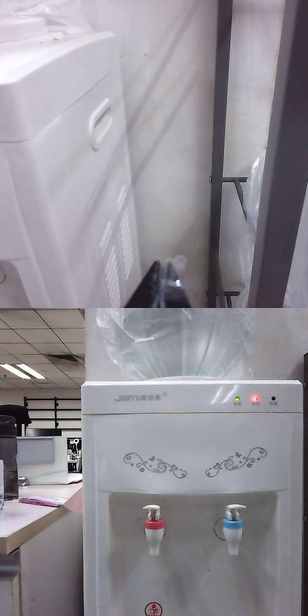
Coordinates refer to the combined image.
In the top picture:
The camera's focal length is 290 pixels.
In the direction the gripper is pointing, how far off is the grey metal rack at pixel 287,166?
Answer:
2.5 inches more.
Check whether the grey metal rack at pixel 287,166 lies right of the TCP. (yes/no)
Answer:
yes
